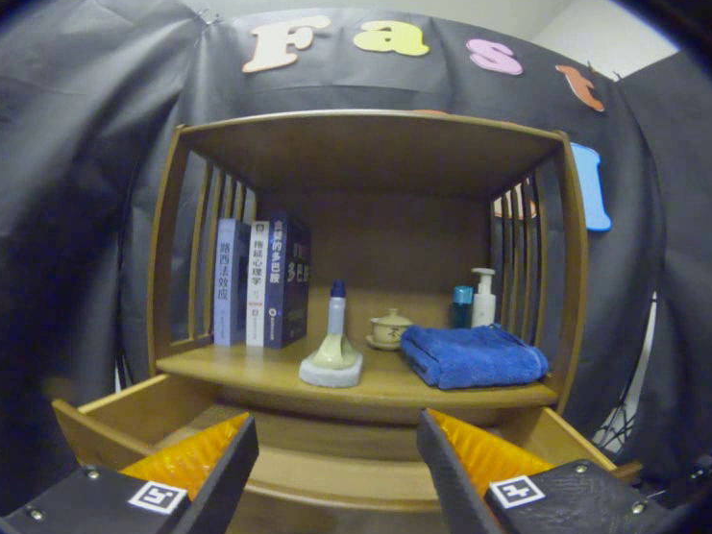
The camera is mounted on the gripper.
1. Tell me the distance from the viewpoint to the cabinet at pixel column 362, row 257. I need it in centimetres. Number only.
69.0
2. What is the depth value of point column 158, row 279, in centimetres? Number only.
35.6
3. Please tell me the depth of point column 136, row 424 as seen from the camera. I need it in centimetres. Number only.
26.6
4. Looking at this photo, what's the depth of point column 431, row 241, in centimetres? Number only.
67.9
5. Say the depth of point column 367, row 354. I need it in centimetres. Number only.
51.1
